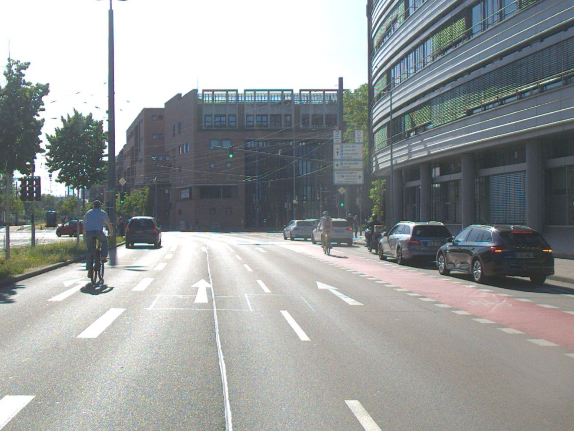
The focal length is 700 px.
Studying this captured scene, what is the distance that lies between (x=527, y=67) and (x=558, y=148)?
3.18 meters

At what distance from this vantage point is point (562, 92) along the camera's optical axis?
25200 millimetres

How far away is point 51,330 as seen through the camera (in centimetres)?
946

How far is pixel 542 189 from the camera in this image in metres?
28.0

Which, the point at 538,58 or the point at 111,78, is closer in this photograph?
the point at 538,58

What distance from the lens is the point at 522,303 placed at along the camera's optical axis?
1372 centimetres

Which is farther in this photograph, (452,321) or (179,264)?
(179,264)

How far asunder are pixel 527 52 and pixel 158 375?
79.1 ft

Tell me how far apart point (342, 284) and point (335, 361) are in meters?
9.29

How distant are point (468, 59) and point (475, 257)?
15.9 metres

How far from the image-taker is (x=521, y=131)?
27.8m

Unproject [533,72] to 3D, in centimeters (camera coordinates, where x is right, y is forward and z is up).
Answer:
(926, 2707, 515)

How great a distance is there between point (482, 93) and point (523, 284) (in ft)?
49.0

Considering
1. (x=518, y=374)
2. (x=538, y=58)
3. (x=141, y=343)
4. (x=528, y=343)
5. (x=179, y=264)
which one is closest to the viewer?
(x=518, y=374)

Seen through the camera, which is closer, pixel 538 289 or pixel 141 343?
pixel 141 343

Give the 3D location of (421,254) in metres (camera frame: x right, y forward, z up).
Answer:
(4.62, 24.49, -1.29)

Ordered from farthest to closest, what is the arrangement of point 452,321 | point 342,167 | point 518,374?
point 342,167, point 452,321, point 518,374

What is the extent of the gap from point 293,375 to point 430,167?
34.2 metres

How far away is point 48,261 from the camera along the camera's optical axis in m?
20.9

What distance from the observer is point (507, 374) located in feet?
24.0

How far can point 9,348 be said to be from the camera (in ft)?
26.5

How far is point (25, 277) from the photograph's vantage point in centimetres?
1638

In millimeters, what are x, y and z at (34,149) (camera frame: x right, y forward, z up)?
(-7134, 19470, 1771)
